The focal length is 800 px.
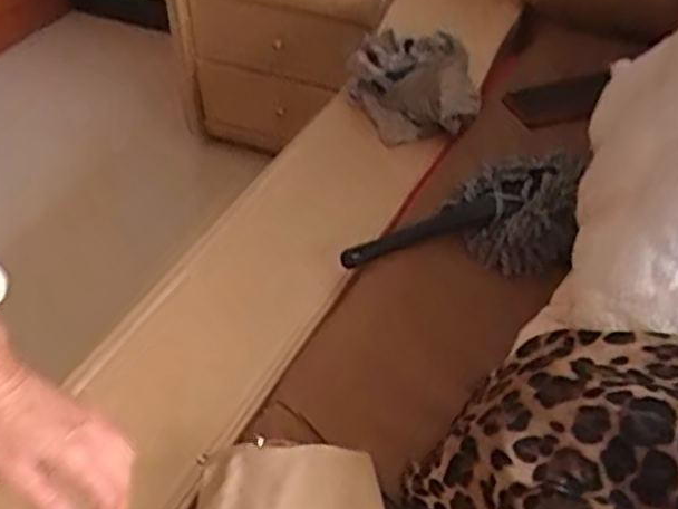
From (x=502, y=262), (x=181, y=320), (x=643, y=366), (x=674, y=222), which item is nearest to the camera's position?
(x=643, y=366)

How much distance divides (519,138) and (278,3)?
0.709 metres

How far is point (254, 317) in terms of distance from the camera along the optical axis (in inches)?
36.99

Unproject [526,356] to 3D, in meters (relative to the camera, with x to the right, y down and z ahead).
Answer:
(0.155, 0.084, 0.657)

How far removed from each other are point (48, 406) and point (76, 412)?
18 mm

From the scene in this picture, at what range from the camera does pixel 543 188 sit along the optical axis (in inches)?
35.17

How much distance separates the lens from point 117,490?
0.548m

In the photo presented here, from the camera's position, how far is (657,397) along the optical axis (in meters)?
0.526

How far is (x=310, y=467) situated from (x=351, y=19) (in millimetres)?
1004

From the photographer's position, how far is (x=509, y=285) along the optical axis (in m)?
0.851

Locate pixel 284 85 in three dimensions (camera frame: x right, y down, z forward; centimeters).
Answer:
(-10.7, -33.4, 158.0)

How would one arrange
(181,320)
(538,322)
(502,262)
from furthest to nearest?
(181,320)
(502,262)
(538,322)

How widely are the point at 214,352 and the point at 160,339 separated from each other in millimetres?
89

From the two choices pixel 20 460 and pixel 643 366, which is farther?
pixel 643 366

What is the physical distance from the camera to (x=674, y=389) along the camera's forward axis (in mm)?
529

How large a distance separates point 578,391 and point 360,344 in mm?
309

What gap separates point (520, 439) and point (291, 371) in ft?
0.973

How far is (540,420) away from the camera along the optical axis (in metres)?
0.554

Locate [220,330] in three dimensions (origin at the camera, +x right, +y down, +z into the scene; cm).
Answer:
(-14.3, 9.2, 96.3)

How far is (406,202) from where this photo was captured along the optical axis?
101.4cm

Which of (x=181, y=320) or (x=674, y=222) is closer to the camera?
(x=674, y=222)

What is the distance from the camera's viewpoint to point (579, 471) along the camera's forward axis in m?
0.525

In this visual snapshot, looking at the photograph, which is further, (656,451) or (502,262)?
(502,262)
